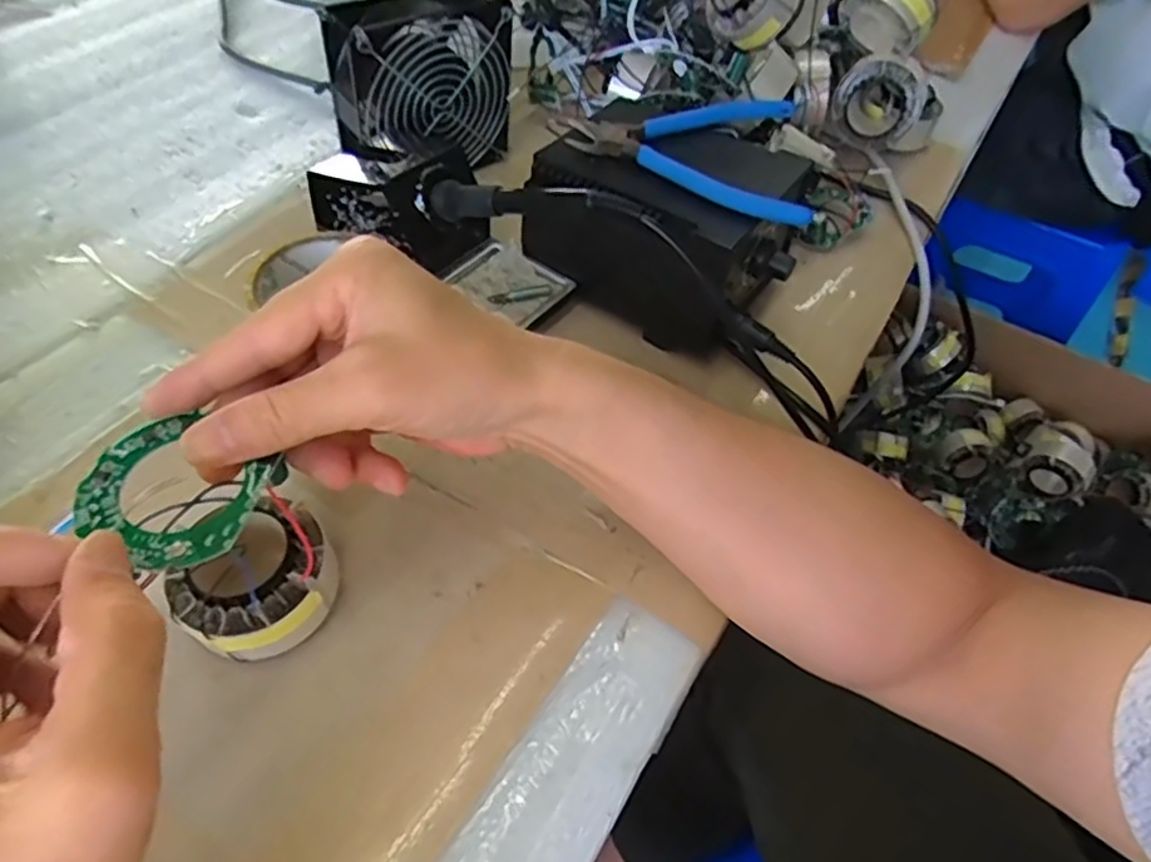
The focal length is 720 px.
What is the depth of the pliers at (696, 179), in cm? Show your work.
Edges: (568, 139), (815, 213)
Physical span across the view ≈ 15.6 cm
Span in the image = sqrt((815 - 568)^2 + (213 - 139)^2) = 258 px
Depth = focal length * physical span / span in the image = 720 * 15.6 / 258 = 43.5 cm
